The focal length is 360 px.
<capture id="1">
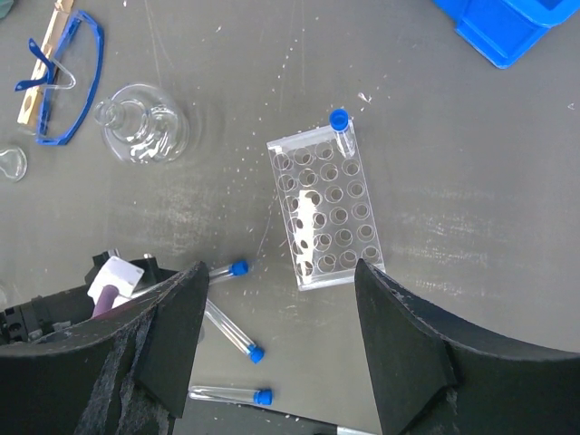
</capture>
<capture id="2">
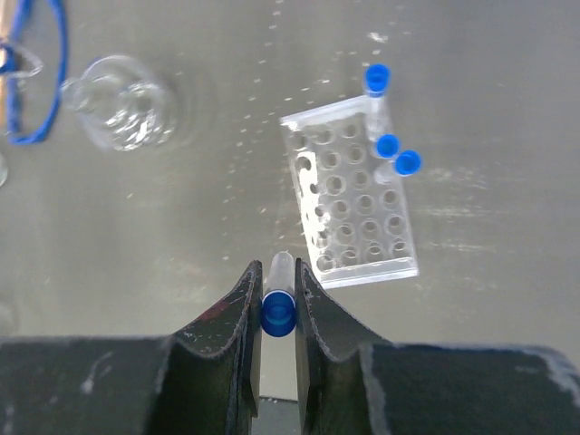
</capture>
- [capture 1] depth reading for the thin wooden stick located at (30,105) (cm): 39.8
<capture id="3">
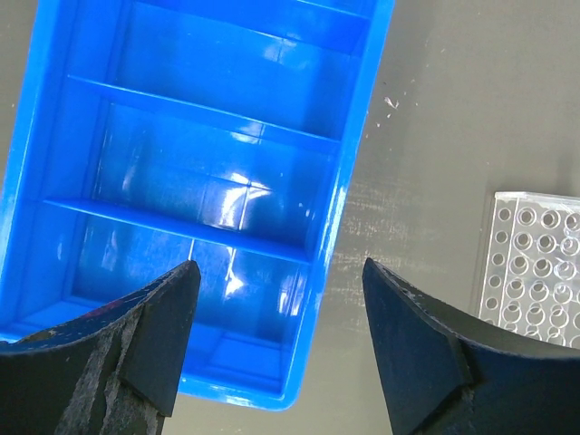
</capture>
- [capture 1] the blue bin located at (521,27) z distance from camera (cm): 24.2
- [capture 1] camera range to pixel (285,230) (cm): 34.4
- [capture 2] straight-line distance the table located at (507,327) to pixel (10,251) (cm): 49.0
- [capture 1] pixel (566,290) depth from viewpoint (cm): 29.3
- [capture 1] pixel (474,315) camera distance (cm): 31.0
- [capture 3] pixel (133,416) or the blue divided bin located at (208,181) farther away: blue divided bin located at (208,181)
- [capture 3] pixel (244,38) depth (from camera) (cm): 28.5
